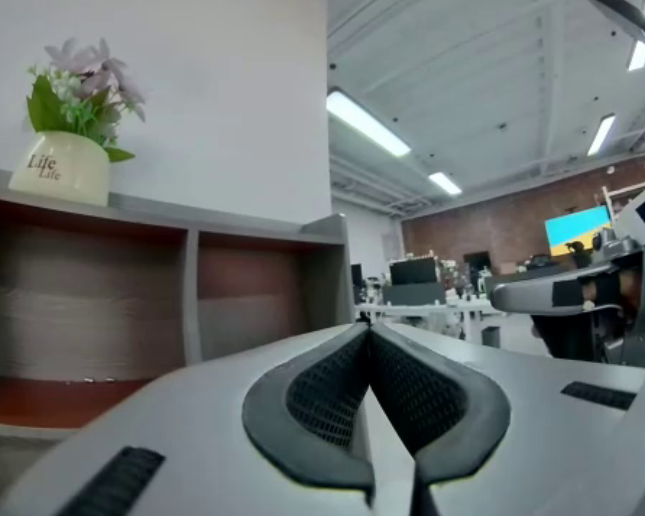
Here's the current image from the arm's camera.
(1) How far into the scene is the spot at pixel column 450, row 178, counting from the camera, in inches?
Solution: It's about 124.1 inches away.
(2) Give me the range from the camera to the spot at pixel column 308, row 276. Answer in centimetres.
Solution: 46.3 centimetres, roughly.
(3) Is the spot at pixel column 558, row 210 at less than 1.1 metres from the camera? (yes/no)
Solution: no
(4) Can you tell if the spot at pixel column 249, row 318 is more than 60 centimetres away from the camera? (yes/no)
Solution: no
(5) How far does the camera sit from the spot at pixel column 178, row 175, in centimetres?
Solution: Estimated at 34.0 centimetres.
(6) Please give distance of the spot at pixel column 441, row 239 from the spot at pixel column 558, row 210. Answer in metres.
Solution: Close to 2.569 metres.
